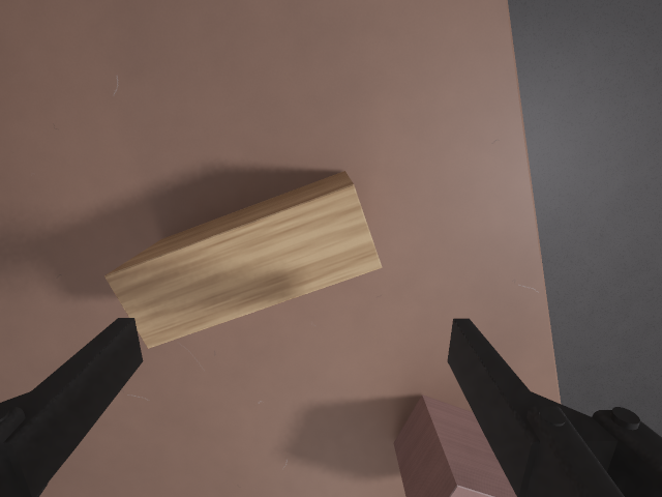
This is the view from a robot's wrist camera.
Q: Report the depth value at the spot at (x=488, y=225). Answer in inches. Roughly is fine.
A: 8 in
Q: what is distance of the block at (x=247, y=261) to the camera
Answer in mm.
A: 155 mm
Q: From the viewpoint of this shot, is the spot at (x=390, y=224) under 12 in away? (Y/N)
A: Y
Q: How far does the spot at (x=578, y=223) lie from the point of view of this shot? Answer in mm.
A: 868 mm
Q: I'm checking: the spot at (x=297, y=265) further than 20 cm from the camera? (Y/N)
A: N
